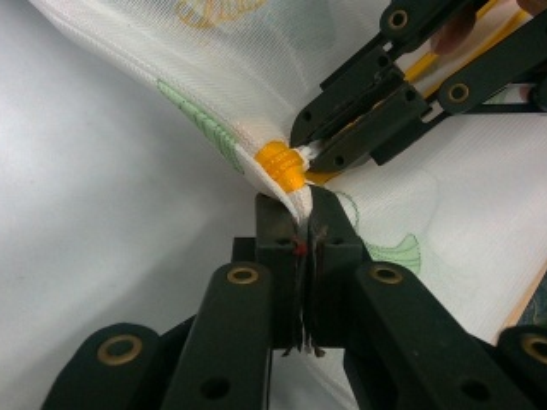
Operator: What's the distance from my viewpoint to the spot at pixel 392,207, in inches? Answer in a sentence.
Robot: The spot at pixel 392,207 is at a depth of 6.5 inches.
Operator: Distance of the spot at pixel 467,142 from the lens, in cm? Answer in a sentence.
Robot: The camera sees the spot at pixel 467,142 at a depth of 17.7 centimetres.
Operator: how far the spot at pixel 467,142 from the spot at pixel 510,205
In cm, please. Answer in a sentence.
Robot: The segment joining the spot at pixel 467,142 and the spot at pixel 510,205 has a length of 3.7 centimetres.
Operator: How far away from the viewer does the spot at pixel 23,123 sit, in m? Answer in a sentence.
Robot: Looking through the camera, the spot at pixel 23,123 is about 0.123 metres away.
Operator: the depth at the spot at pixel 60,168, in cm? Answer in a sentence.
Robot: In this image, the depth of the spot at pixel 60,168 is roughly 12.4 centimetres.
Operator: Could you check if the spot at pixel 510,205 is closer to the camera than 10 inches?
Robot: Yes
